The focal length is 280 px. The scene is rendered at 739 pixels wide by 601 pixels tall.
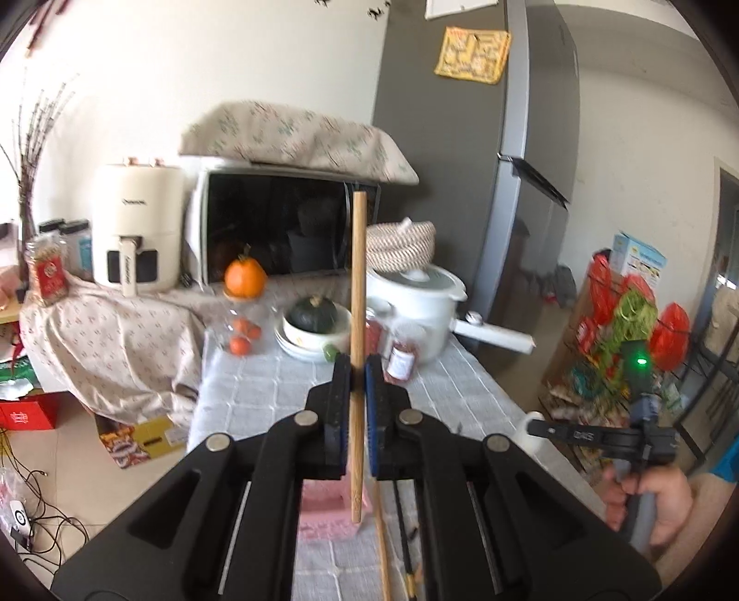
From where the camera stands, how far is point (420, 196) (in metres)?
0.838

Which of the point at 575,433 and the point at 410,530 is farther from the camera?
the point at 410,530

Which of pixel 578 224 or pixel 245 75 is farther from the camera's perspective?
pixel 578 224

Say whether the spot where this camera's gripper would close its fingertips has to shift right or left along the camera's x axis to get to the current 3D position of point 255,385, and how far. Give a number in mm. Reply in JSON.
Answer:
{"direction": "left", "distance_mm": 183}

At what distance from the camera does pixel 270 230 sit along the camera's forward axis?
0.598 m

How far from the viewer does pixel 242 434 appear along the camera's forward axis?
36.2 cm

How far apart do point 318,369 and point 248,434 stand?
0.689 feet

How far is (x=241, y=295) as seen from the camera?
503mm

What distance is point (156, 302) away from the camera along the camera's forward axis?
1.645 ft

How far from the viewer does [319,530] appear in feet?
0.701

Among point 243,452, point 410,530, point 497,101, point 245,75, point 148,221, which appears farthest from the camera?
point 245,75

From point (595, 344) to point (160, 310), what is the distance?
3.226 feet

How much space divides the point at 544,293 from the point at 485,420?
3.297 feet

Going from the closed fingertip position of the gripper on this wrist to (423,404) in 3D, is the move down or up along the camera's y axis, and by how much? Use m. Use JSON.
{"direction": "down", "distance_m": 0.177}

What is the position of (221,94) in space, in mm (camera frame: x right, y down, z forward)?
(-404, -584, 625)

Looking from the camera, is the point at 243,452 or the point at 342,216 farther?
the point at 342,216

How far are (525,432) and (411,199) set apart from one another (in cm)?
76.4

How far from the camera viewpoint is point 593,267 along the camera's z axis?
1.684 feet

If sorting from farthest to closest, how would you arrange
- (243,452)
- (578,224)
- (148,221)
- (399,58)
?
(578,224) > (399,58) > (148,221) > (243,452)

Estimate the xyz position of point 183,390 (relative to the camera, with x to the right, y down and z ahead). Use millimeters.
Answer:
(-420, 241, 567)

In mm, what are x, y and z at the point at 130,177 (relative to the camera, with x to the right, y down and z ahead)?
(-454, -227, 401)

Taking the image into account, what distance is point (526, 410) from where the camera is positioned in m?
0.884

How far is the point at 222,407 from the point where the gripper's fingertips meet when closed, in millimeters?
381

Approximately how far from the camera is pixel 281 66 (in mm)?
687

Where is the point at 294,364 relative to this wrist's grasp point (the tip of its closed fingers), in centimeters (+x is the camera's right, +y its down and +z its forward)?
(-12.4, 11.2, 41.6)

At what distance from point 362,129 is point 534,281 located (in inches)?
33.01

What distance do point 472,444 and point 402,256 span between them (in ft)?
1.657
